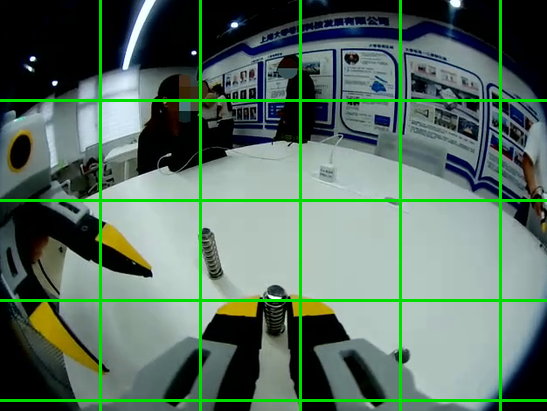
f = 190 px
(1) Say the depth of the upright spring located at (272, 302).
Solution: 9.8 cm
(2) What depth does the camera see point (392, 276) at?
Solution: 17.2 cm
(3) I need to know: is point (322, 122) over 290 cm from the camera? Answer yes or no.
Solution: no
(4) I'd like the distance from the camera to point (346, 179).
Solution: 46.2 cm
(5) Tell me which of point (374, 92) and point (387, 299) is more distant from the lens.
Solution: point (374, 92)
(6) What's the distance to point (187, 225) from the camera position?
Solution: 26.5 cm
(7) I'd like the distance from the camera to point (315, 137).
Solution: 230.3 cm
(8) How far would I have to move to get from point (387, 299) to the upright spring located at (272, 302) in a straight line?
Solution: 13.3 cm
